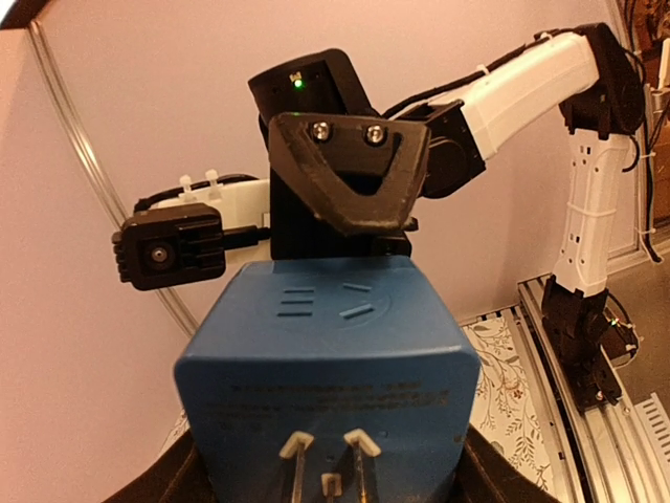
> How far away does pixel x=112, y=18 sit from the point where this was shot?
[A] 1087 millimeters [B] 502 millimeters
B
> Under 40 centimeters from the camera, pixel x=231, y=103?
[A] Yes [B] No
B
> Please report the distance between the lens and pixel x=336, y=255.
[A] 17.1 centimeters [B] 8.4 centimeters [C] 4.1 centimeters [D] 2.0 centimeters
A
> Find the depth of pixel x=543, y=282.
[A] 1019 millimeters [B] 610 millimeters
B
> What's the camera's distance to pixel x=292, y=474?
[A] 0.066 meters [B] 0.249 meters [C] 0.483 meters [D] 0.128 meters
A
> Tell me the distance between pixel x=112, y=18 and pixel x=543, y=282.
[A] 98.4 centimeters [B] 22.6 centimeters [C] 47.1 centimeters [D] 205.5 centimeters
A
